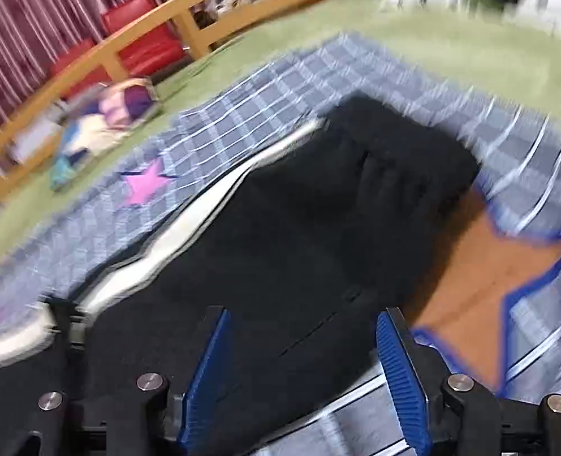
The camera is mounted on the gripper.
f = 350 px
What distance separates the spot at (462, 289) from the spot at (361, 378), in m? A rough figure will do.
0.08

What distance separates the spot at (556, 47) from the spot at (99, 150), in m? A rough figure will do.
0.96

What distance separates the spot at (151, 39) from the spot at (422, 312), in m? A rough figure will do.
2.30

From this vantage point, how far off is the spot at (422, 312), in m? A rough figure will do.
0.19

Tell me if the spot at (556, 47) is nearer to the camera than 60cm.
yes

